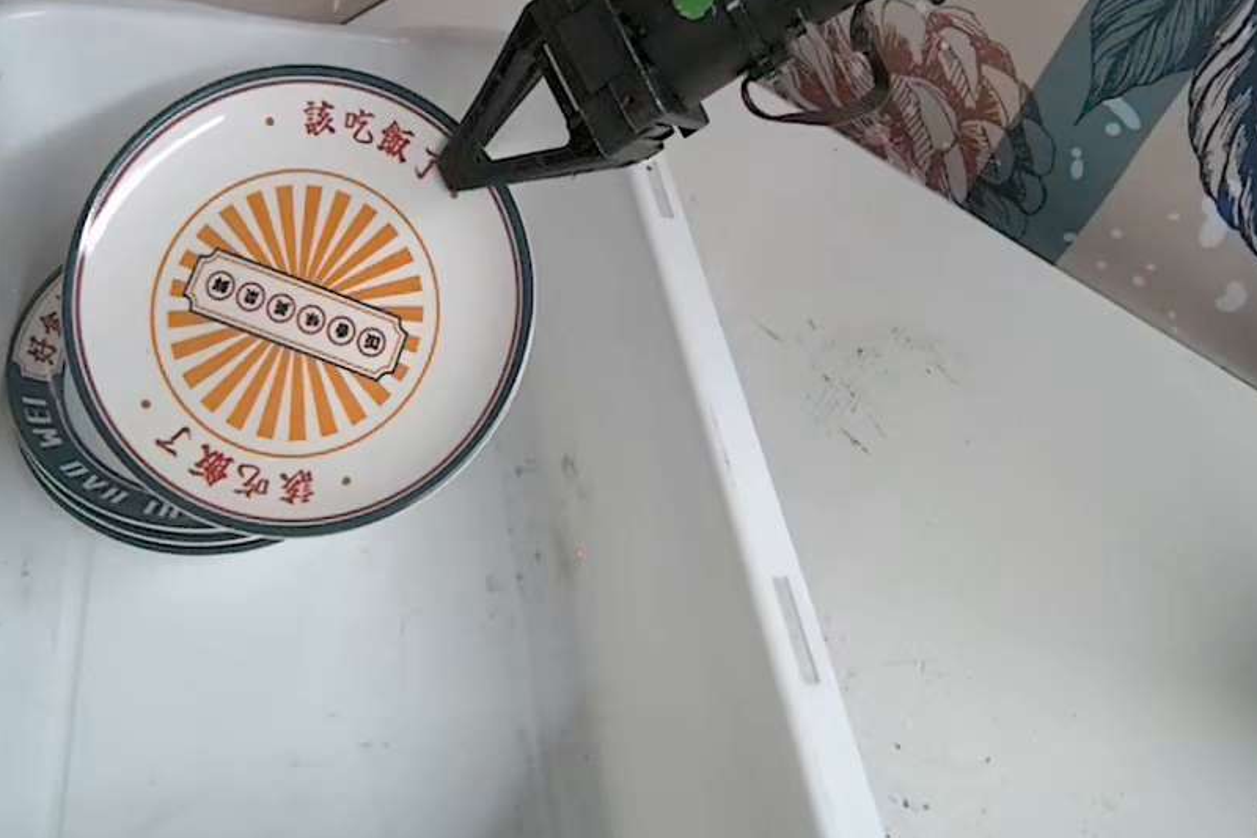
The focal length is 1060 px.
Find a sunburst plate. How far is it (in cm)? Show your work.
Location: (297, 297)
Opposite edges: (154, 120), (433, 487)
Apparent size = √((433 − 154)² + (487 − 120)²) = 461 px
Actual size ≈ 17.6 cm
Depth = focal length × actual size / apparent size = 1060 × 17.6 / 461 = 40.5 cm
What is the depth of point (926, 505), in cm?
60.8
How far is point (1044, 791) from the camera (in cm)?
51.3
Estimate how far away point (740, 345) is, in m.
0.653
